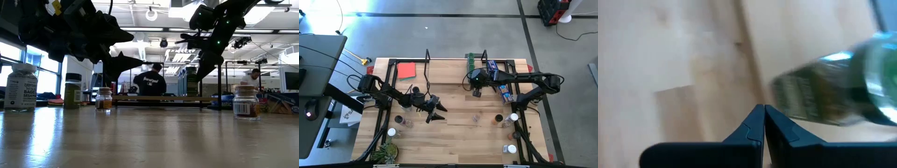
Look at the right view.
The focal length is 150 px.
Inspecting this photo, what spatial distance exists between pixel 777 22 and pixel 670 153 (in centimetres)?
17.6

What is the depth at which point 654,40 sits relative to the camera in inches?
7.16

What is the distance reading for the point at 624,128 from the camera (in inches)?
6.41

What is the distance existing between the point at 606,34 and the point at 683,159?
213 millimetres

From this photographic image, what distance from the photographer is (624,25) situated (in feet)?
0.576

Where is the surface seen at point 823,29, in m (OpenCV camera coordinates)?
(0.094, -0.071, 0.193)

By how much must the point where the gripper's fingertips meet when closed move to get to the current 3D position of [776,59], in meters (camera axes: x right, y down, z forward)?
(0.019, -0.046, 0.062)

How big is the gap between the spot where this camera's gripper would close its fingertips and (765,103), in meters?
0.054

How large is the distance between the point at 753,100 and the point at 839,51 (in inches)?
5.09

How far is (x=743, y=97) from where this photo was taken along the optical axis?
202mm

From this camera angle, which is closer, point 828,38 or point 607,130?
point 607,130

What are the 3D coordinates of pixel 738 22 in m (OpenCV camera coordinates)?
(-0.016, -0.088, 0.214)

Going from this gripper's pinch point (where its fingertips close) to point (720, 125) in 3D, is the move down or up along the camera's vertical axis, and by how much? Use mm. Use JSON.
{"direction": "down", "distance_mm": 33}

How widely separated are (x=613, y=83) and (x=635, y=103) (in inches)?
1.26

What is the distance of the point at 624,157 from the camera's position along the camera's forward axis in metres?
0.160

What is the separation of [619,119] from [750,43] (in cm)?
16.6

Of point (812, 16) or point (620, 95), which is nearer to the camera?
point (620, 95)

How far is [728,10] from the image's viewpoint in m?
0.212

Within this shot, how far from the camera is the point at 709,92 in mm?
191

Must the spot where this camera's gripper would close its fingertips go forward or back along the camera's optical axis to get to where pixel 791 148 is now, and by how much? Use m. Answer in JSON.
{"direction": "back", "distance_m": 0.055}

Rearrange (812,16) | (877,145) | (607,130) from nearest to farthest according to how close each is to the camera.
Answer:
(877,145), (607,130), (812,16)

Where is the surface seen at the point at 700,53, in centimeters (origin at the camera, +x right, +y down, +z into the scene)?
(-6.4, -4.0, 19.4)

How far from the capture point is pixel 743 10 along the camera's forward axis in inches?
6.75

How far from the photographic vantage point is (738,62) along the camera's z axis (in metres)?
0.206

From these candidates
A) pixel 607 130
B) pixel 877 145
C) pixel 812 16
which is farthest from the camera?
pixel 812 16

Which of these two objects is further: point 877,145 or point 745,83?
point 745,83

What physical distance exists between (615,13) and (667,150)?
22.0cm
